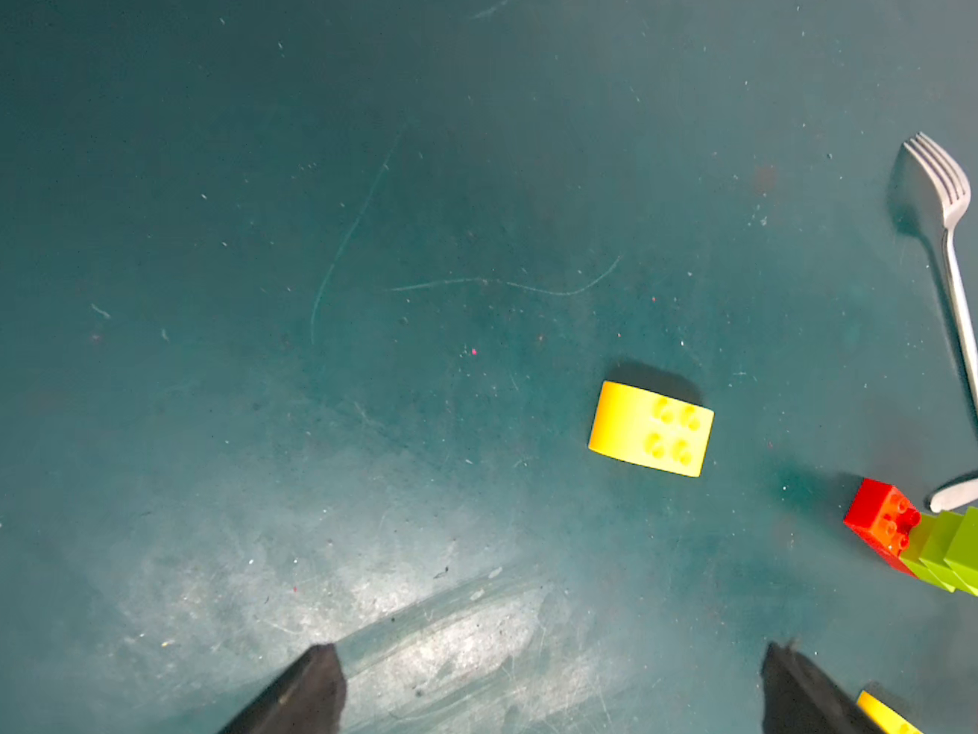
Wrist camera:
What's the distance from my viewpoint to the red brick at pixel [881, 517], in cm?
The depth is 30.4 cm.
The red brick at pixel [881, 517], left or right of the fingertips, and how much, in cm?
Just about 19.7 cm to the right.
The yellow rounded brick at pixel [651, 427]: still ahead of the fingertips after they advance 10 cm in the direction they face? Reply YES or NO.
YES.
